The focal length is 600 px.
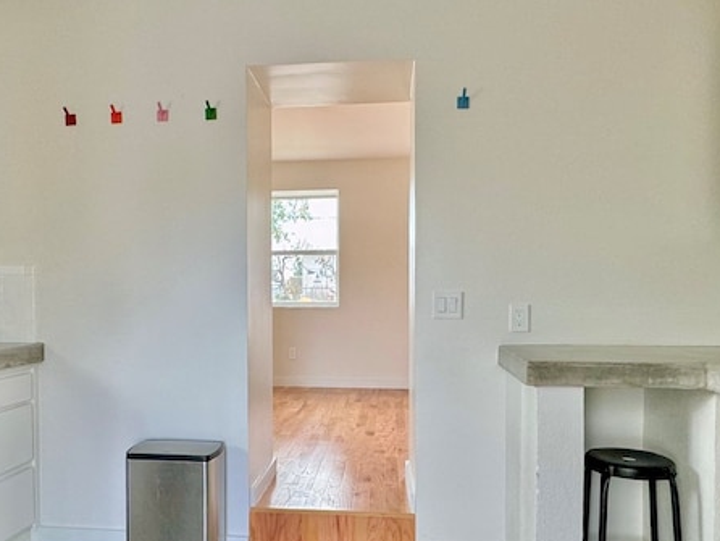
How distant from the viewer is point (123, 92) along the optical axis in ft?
8.95

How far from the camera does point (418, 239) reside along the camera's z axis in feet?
8.65

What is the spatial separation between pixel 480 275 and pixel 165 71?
1677 mm

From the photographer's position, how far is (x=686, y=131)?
2596mm

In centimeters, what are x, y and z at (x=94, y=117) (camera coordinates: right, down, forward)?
(-123, -71, 273)

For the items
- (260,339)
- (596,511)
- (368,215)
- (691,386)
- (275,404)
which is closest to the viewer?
(691,386)

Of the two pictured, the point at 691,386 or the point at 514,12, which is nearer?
the point at 691,386

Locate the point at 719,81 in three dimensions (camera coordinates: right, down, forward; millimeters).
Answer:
(1447, -759, 2602)

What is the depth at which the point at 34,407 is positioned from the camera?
267cm

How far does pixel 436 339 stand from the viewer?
2619 mm

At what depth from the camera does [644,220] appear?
8.51 ft

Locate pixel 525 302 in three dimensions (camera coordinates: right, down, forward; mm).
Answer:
(695, 141, 2596)

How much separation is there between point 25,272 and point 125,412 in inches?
32.2

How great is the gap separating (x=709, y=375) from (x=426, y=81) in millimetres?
1564

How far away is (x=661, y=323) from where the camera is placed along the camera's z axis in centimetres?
257

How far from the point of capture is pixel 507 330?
2.60 m

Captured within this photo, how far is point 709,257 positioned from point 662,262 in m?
0.18

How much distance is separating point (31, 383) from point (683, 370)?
266cm

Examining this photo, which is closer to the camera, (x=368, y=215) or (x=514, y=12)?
(x=514, y=12)

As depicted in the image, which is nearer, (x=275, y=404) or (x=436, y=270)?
(x=436, y=270)

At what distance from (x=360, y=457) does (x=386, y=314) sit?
3.05 meters

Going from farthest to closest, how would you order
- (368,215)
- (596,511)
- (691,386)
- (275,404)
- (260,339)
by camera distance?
(368,215) → (275,404) → (260,339) → (596,511) → (691,386)

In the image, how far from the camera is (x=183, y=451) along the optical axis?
7.95 feet
